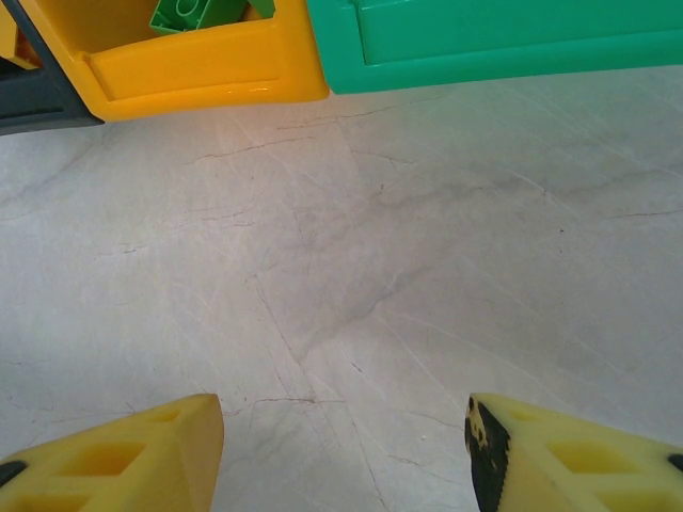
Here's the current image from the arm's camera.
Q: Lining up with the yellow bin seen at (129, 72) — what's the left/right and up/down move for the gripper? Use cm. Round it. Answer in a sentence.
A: It needs 9cm to the left and 7cm up.
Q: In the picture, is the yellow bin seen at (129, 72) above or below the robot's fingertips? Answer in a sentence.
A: The yellow bin seen at (129, 72) appears above the robot's fingertips in the picture.
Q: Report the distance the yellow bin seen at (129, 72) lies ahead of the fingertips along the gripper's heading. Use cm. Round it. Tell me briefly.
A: Approx. 13cm.
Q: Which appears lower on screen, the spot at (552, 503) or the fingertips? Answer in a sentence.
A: In the photo, the spot at (552, 503) appears lower than the fingertips.
